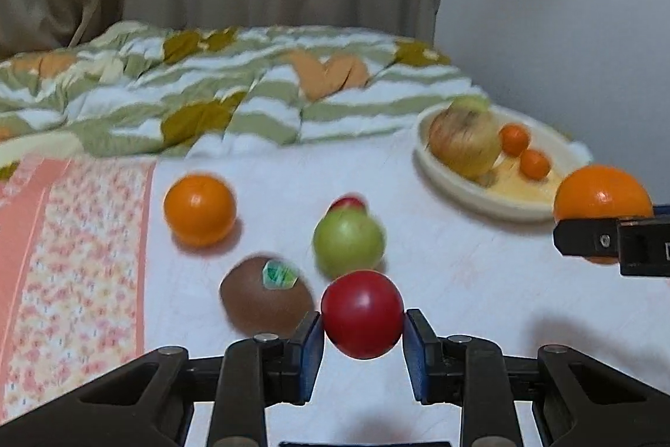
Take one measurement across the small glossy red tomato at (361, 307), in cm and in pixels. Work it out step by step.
Real size ≈ 3.1 cm
Endpoints: (356, 271), (370, 358)
Size in pixels = √((370 - 356)² + (358 - 271)²) = 88 px
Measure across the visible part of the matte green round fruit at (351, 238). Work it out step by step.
Real size ≈ 5.1 cm
Endpoints: (313, 249), (383, 231)
Size in pixels = √((383 - 313)² + (249 - 231)²) = 72 px
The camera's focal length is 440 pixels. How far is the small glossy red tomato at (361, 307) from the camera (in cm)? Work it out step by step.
Depth = focal length × real size / size in pixels = 440 × 3.1 / 88 = 15.5 cm
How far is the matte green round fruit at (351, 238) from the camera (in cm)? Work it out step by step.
Depth = focal length × real size / size in pixels = 440 × 5.1 / 72 = 31.2 cm
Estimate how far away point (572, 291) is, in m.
0.343
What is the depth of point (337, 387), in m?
0.257
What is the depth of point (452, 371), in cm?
10.4
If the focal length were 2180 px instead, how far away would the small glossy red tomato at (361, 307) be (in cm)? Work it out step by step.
Depth = focal length × real size / size in pixels = 2180 × 3.1 / 88 = 76.8 cm
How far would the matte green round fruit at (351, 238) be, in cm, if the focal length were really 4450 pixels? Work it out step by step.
Depth = focal length × real size / size in pixels = 4450 × 5.1 / 72 = 315.2 cm
